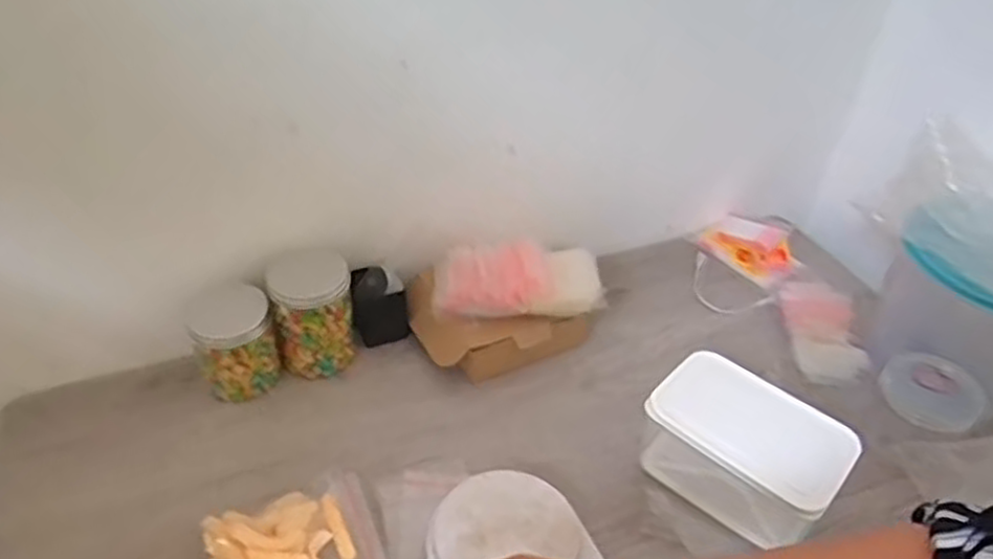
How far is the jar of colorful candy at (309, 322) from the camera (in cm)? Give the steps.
Edges: (304, 249), (317, 379)
Physical size: about 15.1 cm
Size in the image = sqrt((317 - 304)^2 + (379 - 249)^2) = 131 px
Focal length: about 760 px
Depth = focal length * physical size / size in the image = 760 * 15.1 / 131 = 87.6 cm
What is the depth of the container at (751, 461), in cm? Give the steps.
Edges: (651, 391), (830, 504)
Physical size: about 21.9 cm
Size in the image = sqrt((830 - 651)^2 + (504 - 391)^2) = 212 px
Depth = focal length * physical size / size in the image = 760 * 21.9 / 212 = 78.5 cm
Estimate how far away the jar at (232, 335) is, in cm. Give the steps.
Edges: (220, 286), (252, 398)
Physical size: about 13.3 cm
Size in the image = sqrt((252 - 220)^2 + (398 - 286)^2) = 116 px
Depth = focal length * physical size / size in the image = 760 * 13.3 / 116 = 87.1 cm
